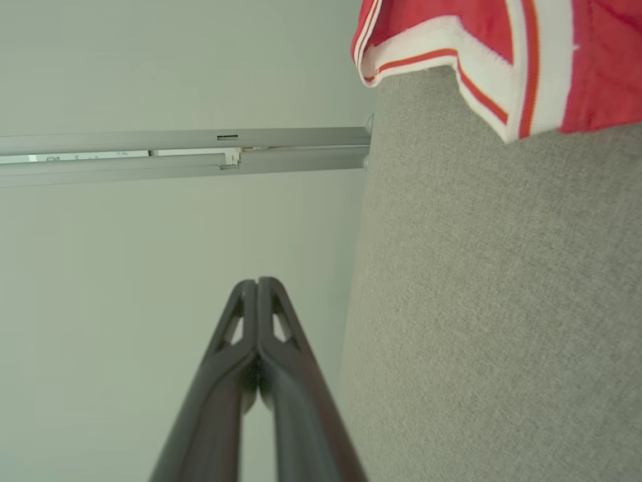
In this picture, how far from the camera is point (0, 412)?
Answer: 24.5 inches
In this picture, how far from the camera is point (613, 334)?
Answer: 6.9 inches
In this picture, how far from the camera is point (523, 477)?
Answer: 8.7 inches
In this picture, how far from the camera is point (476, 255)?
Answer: 9.9 inches
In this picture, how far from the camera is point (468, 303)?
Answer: 10.2 inches
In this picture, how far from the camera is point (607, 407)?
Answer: 7.0 inches
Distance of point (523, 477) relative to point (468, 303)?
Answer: 3.7 inches
